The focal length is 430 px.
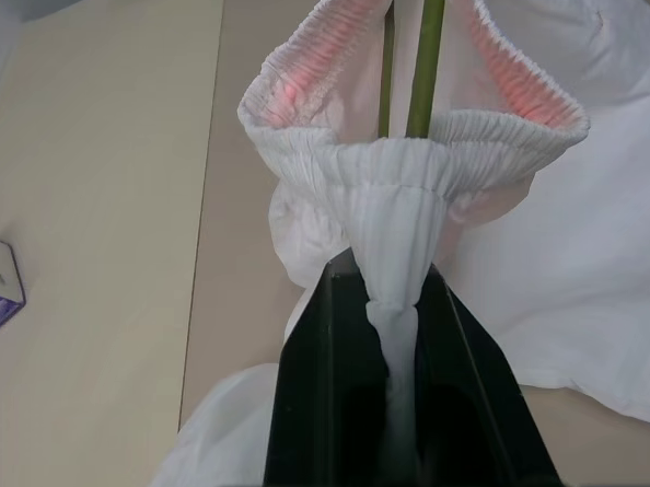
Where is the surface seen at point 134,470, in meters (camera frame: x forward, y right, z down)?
(0.256, -0.114, 0.135)

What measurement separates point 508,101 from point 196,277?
0.258m

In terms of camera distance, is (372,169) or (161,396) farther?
(161,396)

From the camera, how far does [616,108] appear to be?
10.33 inches

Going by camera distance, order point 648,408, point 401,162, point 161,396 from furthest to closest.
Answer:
point 161,396
point 648,408
point 401,162

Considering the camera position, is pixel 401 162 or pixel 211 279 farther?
pixel 211 279

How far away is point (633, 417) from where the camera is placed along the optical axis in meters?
0.190

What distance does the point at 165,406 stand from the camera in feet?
0.880

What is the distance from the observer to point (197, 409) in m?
0.250

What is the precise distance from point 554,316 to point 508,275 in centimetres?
3.2

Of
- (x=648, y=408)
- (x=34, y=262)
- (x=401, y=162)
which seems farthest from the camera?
(x=34, y=262)

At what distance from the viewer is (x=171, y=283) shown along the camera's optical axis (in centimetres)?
31.5

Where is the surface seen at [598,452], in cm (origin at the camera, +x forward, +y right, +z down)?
(18.9, 12.2, 9.4)

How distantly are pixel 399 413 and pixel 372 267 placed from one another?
0.070 ft

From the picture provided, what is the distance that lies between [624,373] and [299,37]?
0.680ft

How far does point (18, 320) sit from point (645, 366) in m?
0.442

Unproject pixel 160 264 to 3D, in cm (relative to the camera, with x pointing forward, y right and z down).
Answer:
(33.0, -12.6, 1.6)

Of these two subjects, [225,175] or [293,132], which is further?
[225,175]

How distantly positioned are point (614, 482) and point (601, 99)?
8.70 inches

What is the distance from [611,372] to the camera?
20.1cm

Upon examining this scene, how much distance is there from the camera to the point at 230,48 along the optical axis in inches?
17.12

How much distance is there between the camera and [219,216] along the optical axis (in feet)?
1.079

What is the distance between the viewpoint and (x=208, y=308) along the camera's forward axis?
0.292 meters
